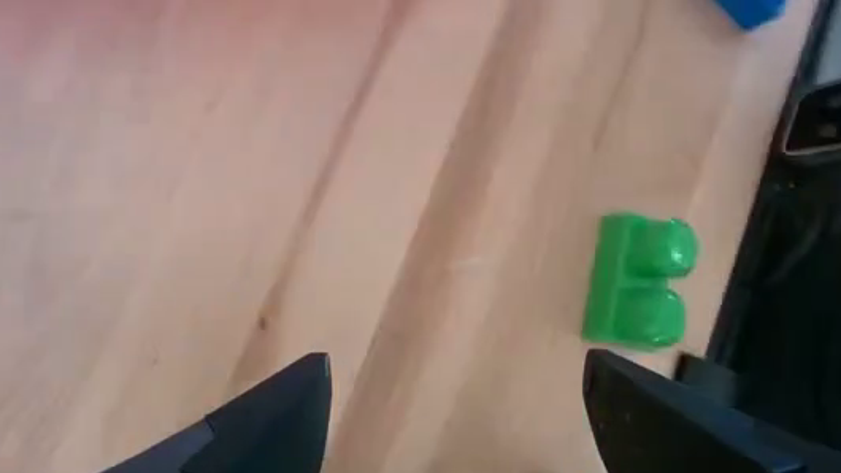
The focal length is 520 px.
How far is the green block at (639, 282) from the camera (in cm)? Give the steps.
Real span: about 6.3 cm
Edges: (630, 346), (650, 219)
Span in pixels = sqrt((650 - 630)^2 + (346 - 219)^2) = 129 px
Depth = focal length * real span / span in pixels = 520 * 6.3 / 129 = 25.4 cm
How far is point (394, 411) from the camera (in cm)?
22.7
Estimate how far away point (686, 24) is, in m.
0.288
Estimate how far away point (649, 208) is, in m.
0.280
